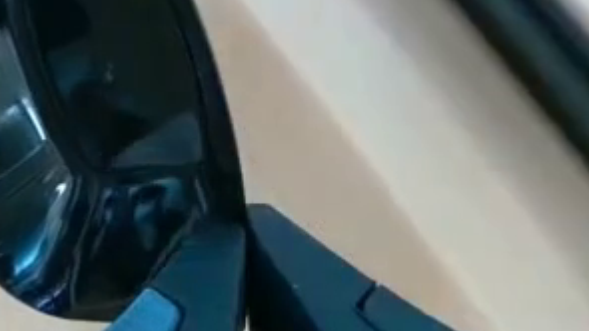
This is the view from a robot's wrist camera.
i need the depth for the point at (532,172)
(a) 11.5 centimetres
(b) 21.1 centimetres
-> (b)
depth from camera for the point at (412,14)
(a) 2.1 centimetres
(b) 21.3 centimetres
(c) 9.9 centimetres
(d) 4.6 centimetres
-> (b)
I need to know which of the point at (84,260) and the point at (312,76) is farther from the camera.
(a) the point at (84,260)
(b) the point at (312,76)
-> (b)
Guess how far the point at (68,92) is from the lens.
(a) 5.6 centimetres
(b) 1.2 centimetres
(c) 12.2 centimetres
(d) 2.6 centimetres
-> (c)
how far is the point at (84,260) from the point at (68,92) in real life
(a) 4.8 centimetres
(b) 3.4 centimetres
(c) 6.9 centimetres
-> (b)
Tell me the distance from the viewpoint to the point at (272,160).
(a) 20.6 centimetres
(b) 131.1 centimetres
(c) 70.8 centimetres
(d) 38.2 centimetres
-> (a)
